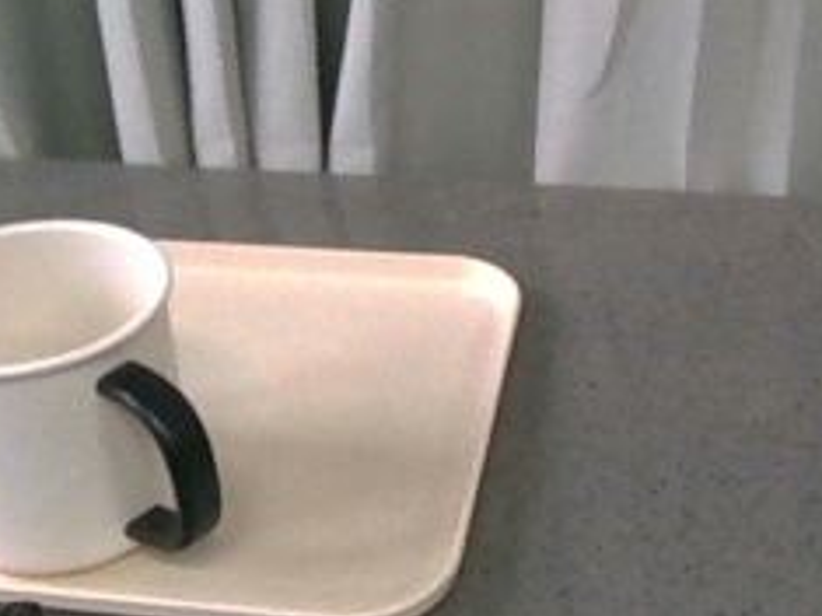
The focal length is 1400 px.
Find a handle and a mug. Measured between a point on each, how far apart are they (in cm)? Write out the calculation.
Handle: at (148, 393), depth ≈ 42.8 cm
Mug: at (22, 453), depth ≈ 43.2 cm
Gap across the image ≈ 4.4 cm
Depth gap = 43.2 − 42.8 = 0.4 cm
Total distance = √(gap across the image² + depth gap²) = √(4.4² + 0.4²) = 4.4 cm
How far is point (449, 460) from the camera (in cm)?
51.3
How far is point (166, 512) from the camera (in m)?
0.455
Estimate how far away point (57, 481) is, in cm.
43.9
